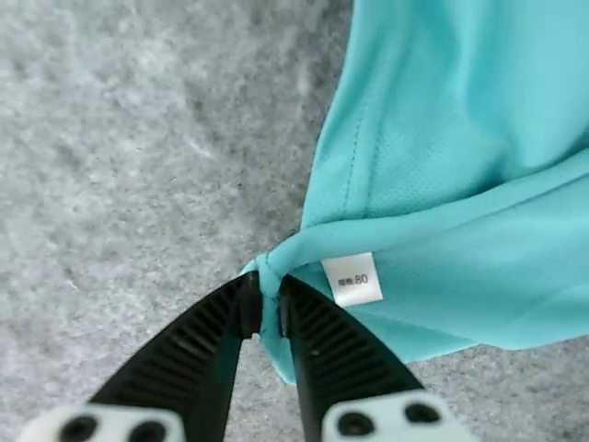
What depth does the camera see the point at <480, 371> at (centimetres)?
15.8 centimetres
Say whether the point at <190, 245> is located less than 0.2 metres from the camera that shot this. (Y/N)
Y
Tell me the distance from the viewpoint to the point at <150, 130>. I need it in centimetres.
12.4 centimetres
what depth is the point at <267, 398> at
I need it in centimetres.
16.5 centimetres
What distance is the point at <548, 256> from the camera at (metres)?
0.130 metres
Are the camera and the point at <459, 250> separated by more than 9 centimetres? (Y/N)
Y
